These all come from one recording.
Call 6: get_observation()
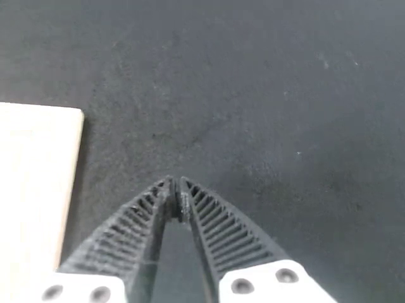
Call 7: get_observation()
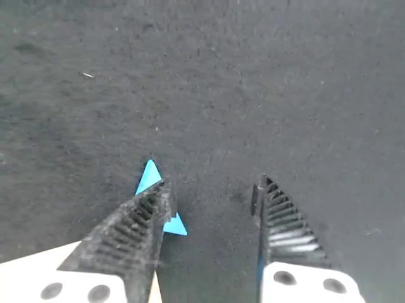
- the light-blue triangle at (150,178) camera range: 0.165 meters
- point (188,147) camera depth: 0.176 meters
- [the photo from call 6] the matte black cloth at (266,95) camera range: 0.211 meters
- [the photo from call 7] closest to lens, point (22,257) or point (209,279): point (22,257)
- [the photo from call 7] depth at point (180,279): 0.184 meters
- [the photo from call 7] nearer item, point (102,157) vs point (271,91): point (102,157)
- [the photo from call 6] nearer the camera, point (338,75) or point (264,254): point (264,254)
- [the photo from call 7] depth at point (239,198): 0.194 meters
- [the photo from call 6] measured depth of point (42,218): 0.164 meters
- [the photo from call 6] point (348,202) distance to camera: 0.190 meters
